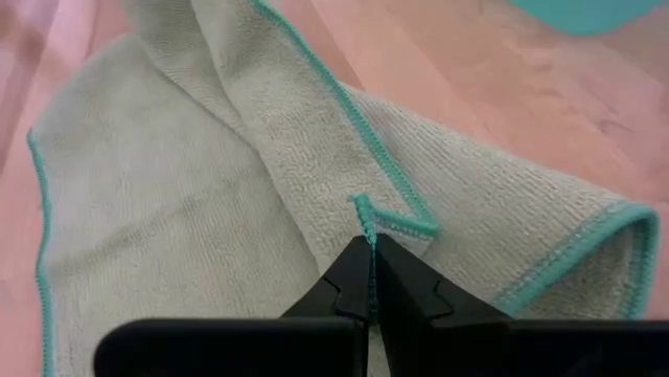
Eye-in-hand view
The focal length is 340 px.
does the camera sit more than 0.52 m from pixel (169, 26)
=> no
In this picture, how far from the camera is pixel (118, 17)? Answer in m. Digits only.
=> 0.305
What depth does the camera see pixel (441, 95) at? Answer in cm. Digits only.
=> 19.1
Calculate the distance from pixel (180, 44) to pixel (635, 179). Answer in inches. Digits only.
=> 10.3
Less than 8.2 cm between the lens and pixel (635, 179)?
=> no
